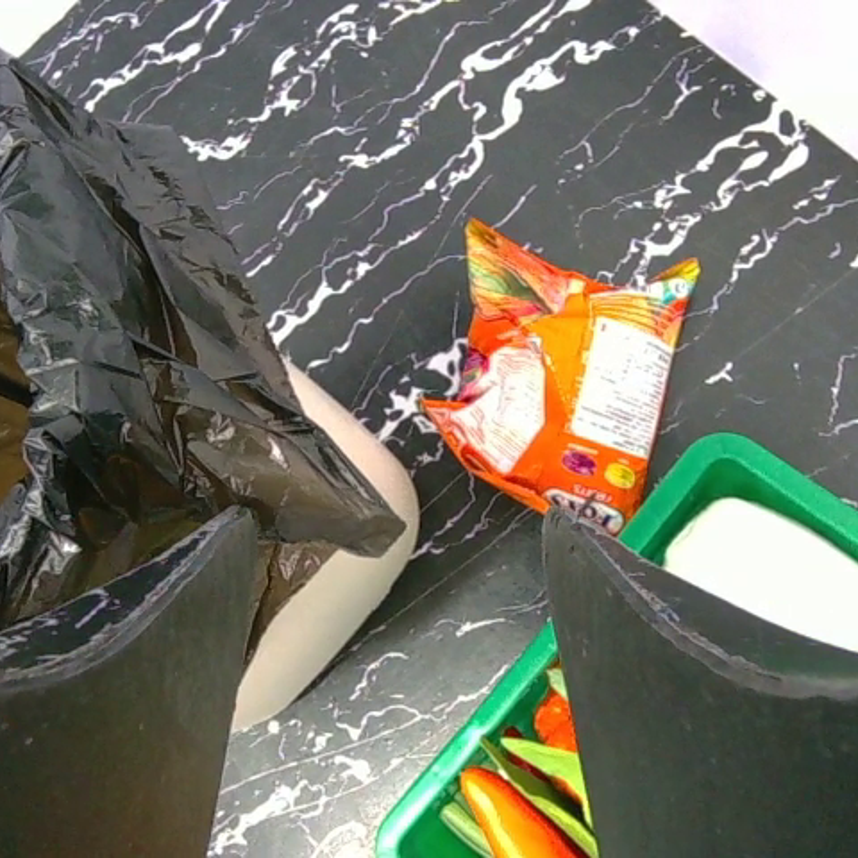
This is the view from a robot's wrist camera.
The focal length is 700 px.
Aligning the TCP with the orange snack wrapper at (553, 415) requires a shift to the right.
Relative to my fingers, the green tray at (723, 465) is on my right.
Along the gripper's pointing direction, the orange snack wrapper at (553, 415) lies ahead of the fingertips by 15 cm.
Compared with the jaws, the trash bag at (56, 361) is off to the left.
